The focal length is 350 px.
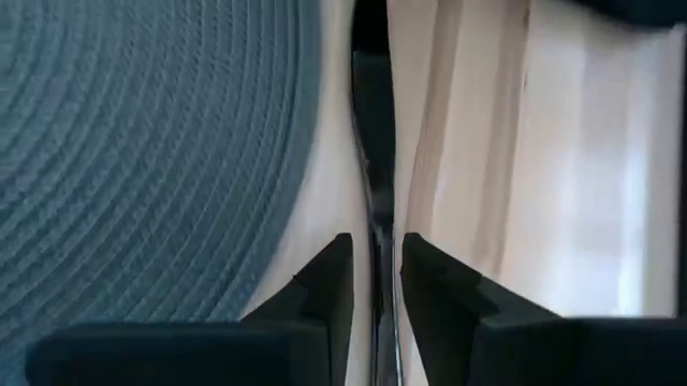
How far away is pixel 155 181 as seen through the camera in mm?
114

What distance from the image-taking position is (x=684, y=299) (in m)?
0.207

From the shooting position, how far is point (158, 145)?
116 millimetres

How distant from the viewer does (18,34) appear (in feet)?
0.343

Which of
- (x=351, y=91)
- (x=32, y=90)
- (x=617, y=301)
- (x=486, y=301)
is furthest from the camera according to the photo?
(x=617, y=301)

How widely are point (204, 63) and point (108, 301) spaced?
0.085 meters

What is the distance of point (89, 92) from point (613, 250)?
0.831 ft

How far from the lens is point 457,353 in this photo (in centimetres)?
6.6

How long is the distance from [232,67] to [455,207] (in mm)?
110

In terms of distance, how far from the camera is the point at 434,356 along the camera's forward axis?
7.7 centimetres

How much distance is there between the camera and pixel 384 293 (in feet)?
0.449

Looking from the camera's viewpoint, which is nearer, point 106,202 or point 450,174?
point 106,202

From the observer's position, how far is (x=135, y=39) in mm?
116

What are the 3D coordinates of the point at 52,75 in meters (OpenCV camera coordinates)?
(-0.089, -0.037, 0.107)

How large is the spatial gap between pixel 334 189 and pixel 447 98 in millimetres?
71

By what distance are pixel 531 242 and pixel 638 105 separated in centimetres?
12.5

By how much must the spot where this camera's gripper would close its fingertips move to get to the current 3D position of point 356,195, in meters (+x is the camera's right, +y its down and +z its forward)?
(-0.004, -0.018, 0.031)

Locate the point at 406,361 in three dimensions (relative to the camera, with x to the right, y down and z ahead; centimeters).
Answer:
(2.7, 6.8, 14.0)

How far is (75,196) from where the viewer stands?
0.349 ft

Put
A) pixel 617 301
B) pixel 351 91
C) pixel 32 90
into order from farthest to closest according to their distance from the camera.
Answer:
pixel 617 301
pixel 351 91
pixel 32 90

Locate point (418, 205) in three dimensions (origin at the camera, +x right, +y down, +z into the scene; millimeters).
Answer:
(33, 5, 150)

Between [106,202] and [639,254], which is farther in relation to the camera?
[639,254]

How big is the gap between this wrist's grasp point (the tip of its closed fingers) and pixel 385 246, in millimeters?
30

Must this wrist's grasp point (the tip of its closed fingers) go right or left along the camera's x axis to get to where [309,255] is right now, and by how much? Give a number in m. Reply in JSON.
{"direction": "left", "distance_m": 0.022}

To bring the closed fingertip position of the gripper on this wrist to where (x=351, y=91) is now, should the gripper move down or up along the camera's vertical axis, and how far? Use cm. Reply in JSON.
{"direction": "up", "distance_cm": 6.1}

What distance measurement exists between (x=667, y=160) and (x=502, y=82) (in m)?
0.136

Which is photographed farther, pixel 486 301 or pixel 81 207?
pixel 81 207
